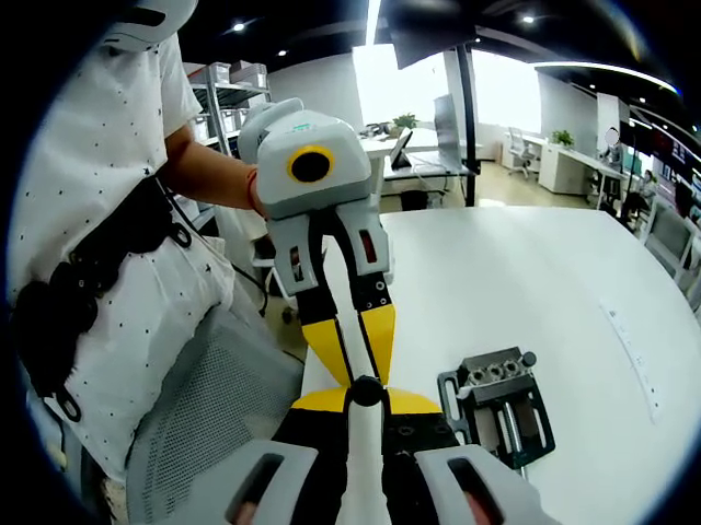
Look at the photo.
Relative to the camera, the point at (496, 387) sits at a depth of 20.6cm.
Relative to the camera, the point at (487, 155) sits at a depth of 364.4cm.
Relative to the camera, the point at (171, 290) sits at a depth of 16.3cm.
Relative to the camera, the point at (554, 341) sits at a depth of 26.6cm.
